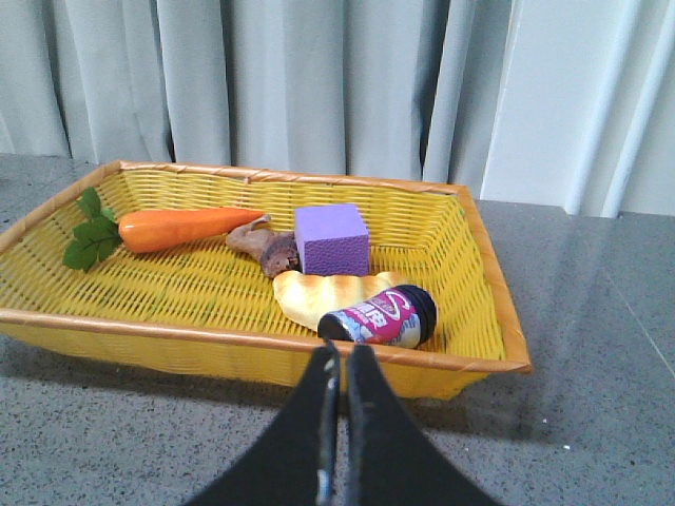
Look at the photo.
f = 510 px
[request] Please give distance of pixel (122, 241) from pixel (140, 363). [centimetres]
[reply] 18.4 centimetres
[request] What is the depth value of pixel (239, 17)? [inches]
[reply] 25.7 inches
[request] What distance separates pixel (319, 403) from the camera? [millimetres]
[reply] 86 millimetres
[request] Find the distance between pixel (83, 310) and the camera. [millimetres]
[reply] 429 millimetres
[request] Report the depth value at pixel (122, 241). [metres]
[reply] 0.509 metres
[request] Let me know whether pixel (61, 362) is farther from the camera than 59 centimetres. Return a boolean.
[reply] false
